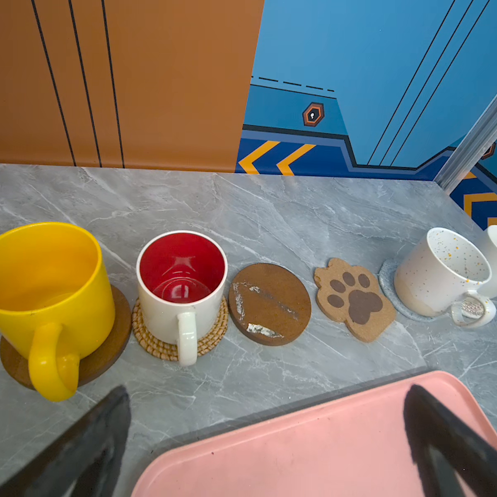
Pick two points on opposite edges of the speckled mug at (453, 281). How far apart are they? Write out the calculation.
True span ≈ 11.3 cm
Opposite edges: (425, 315), (480, 251)
Apparent span = √((480 − 425)² + (315 − 251)²) = 84 px
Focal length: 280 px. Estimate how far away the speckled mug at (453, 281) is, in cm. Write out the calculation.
Distance = focal length × true span / apparent span = 280 × 11.3 / 84 = 37.7 cm
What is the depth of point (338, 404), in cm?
29.9
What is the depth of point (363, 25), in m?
0.449
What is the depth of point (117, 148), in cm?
47.1
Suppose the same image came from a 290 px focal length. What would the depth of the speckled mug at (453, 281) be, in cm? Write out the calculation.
Distance = focal length × true span / apparent span = 290 × 11.3 / 84 = 39.0 cm
